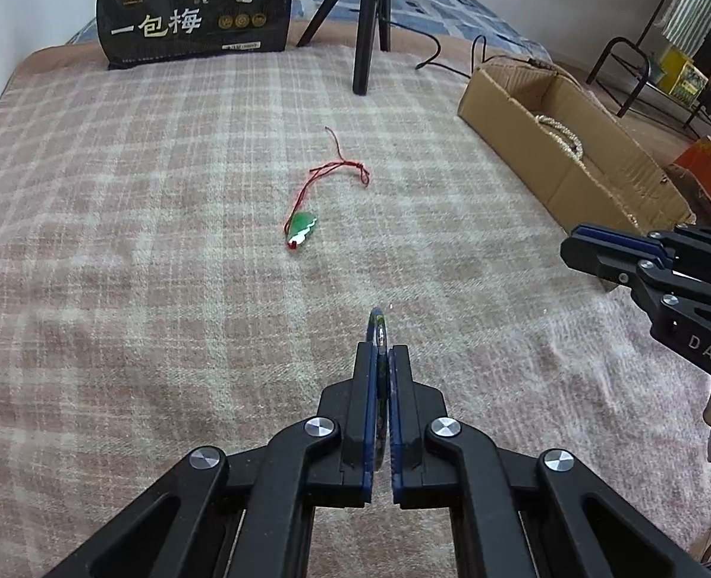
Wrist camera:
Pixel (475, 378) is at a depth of 21 centimetres.
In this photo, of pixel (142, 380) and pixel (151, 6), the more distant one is pixel (151, 6).
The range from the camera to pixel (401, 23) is 53 centimetres.
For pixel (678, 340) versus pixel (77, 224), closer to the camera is pixel (678, 340).
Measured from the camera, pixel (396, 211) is 26 centimetres away.
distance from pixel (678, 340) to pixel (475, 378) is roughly 13 centimetres
